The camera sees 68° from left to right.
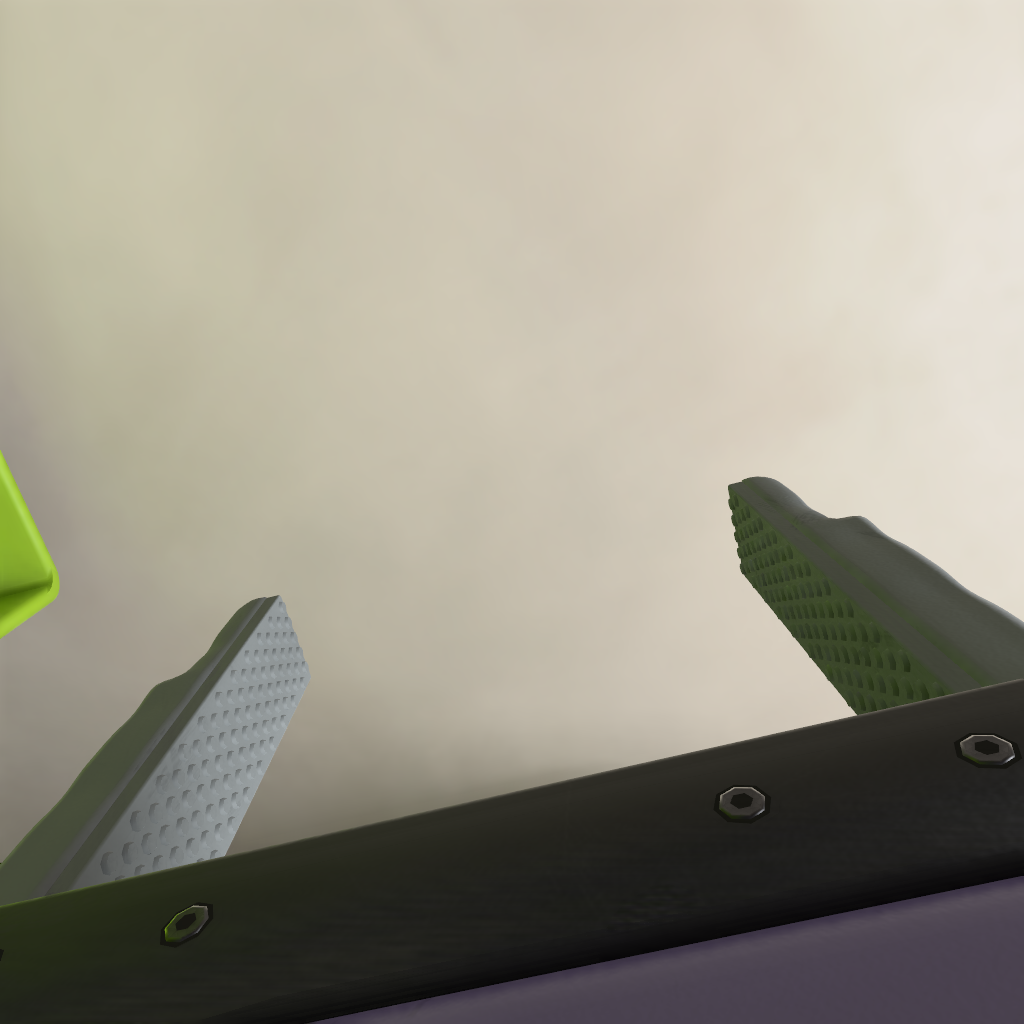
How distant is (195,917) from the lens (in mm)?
68

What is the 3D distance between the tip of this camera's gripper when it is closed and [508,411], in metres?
0.502

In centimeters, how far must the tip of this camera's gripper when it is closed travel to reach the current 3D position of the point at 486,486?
51.2

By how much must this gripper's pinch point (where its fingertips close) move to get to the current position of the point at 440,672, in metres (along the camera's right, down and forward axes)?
(-0.071, 0.143, 0.567)

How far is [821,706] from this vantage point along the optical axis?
76.8 cm

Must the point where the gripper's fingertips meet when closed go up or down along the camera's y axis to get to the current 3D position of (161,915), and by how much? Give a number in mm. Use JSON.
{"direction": "down", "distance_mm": 20}

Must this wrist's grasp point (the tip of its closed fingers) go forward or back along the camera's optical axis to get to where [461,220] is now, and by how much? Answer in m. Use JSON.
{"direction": "forward", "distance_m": 0.442}

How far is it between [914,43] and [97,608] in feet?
2.832

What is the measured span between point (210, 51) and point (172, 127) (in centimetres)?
6.5

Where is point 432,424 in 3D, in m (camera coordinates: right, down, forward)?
(-0.072, -0.079, 0.677)

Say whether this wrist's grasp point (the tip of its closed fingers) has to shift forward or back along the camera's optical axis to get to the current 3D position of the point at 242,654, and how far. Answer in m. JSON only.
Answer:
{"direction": "back", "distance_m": 0.028}

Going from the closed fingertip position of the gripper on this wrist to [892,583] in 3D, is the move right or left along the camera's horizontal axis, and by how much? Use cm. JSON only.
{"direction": "right", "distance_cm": 5.7}

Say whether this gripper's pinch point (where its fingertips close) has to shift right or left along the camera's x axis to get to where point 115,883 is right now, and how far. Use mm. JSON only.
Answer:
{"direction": "left", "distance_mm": 40}

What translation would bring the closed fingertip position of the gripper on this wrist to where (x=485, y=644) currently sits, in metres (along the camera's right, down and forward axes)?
(-0.026, 0.113, 0.558)

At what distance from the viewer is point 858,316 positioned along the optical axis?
2.144ft

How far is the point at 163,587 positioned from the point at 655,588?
0.473 m

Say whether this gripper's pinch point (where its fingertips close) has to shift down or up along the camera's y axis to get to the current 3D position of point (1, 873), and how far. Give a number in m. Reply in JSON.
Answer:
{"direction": "down", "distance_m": 0.031}

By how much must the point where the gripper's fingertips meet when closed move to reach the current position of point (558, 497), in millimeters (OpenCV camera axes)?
(43, -31, 514)

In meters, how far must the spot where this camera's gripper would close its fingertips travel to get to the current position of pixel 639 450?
0.520

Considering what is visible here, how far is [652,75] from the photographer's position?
23.48 inches
